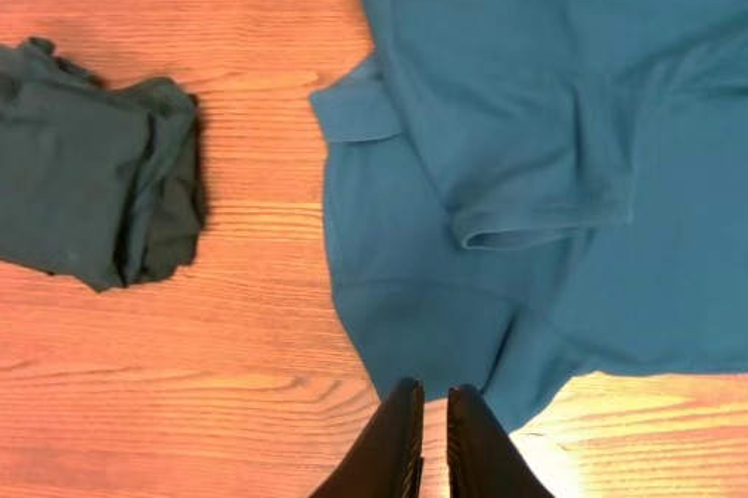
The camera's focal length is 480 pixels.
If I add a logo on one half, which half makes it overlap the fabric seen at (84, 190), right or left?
left

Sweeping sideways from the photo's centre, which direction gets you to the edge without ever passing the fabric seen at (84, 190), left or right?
right

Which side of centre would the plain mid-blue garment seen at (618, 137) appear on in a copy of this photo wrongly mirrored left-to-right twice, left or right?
right

